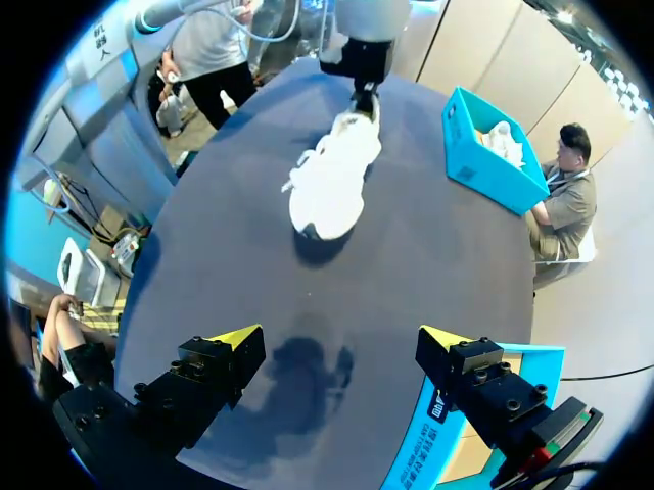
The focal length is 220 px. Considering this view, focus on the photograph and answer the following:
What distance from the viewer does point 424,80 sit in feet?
4.654

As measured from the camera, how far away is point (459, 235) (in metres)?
0.438

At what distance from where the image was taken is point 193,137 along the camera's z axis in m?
1.397

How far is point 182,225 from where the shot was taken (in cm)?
36.3

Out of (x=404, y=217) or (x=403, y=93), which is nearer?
(x=404, y=217)

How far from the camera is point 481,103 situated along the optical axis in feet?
1.671

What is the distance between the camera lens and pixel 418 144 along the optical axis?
0.525m

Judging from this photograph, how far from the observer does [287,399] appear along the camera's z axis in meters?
0.288

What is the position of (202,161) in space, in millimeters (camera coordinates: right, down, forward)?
(-348, -223, 423)

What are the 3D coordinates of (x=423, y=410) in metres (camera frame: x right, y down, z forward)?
(0.141, 0.277, 0.276)

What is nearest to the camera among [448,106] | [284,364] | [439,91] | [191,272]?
[284,364]

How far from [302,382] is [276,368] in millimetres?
50

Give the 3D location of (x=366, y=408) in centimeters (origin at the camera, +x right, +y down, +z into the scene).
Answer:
(4.2, 27.3, 29.7)

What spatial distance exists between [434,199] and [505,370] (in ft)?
1.533

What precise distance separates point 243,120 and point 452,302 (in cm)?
69.6

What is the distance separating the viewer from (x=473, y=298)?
0.390 meters

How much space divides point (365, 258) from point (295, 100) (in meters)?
0.534

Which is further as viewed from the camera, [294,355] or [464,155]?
[464,155]

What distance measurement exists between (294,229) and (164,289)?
0.300 metres

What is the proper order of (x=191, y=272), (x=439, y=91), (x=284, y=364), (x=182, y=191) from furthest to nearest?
(x=439, y=91), (x=182, y=191), (x=191, y=272), (x=284, y=364)

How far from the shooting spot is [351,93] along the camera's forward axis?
0.582 m

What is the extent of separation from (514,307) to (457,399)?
1.709 ft

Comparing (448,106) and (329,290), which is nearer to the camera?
(329,290)
